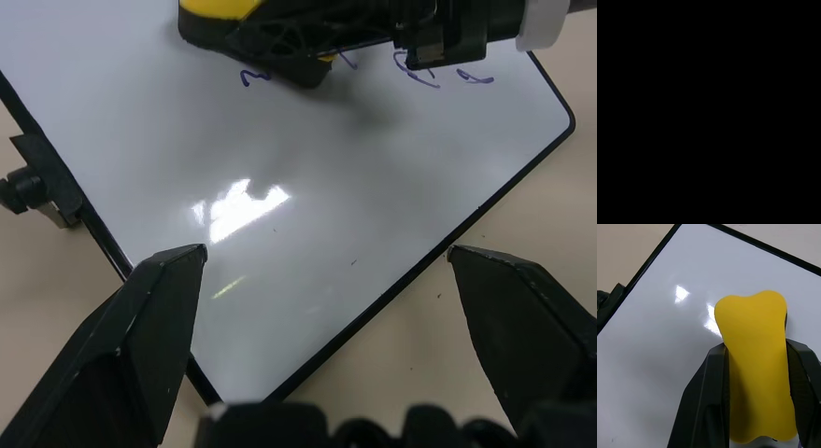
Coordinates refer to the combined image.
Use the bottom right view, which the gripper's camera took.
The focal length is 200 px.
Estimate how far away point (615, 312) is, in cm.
13.2
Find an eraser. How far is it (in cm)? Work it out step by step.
Position in the image: (756, 367)
Endpoints: (749, 296), (760, 435)
Size in pixels = sqrt((760 - 749)**2 + (435 - 296)**2) = 139 px
Real size ~ 6.7 cm
Depth = focal length * real size / size in pixels = 200 * 6.7 / 139 = 9.6 cm
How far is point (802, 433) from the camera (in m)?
0.07
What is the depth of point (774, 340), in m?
0.09
